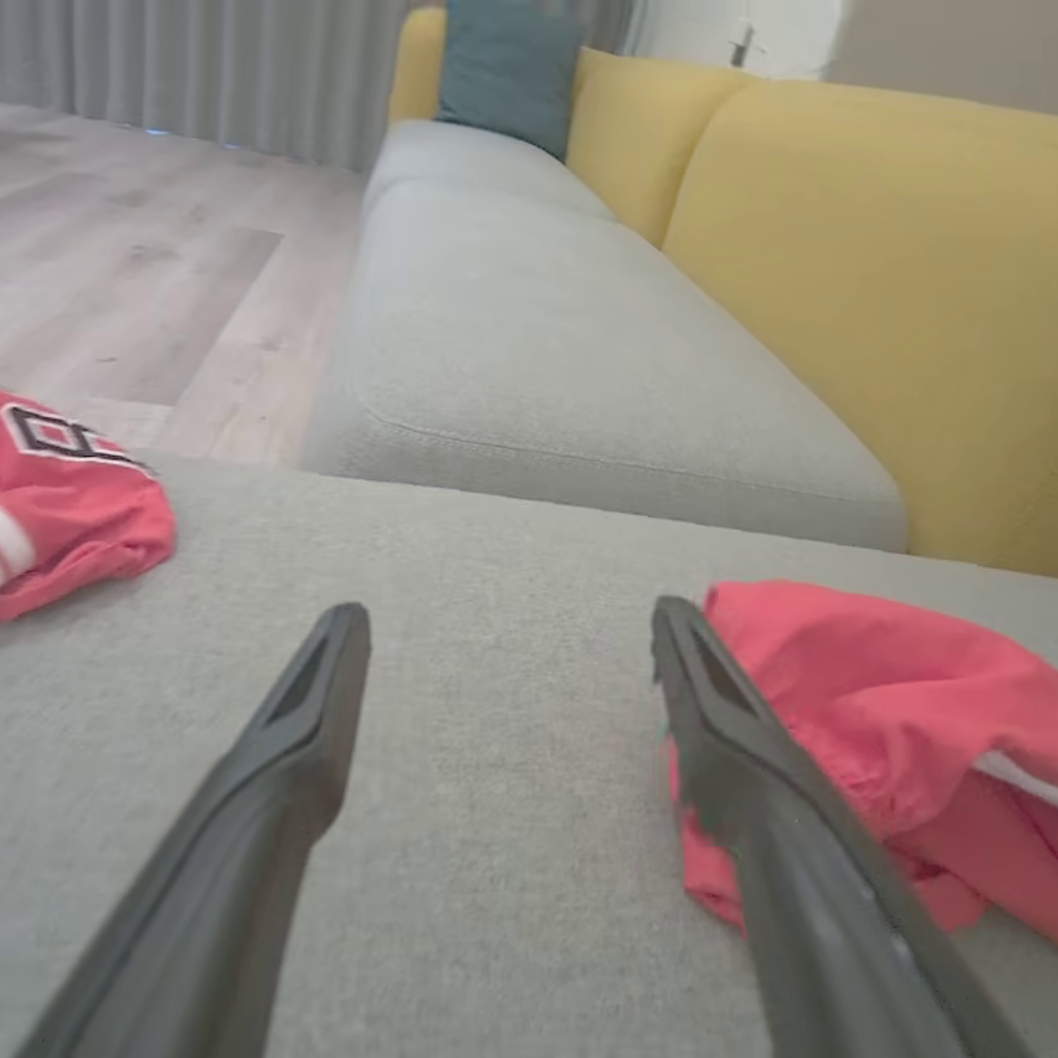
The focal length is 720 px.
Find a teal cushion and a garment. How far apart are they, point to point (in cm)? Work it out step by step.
Teal cushion: at (510, 53), depth ~ 231.4 cm
Garment: at (1052, 776), depth ~ 18.3 cm
Gap in the image plane ~ 171.9 cm
Depth gap = 231.4 - 18.3 = 213.1 cm
Straight-line distance = sqrt(gap in the image plane**2 + depth gap**2) = sqrt(171.9**2 + 213.1**2) = 273.8 cm
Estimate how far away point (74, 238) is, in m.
1.744
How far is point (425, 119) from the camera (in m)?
2.394
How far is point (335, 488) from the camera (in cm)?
41.0
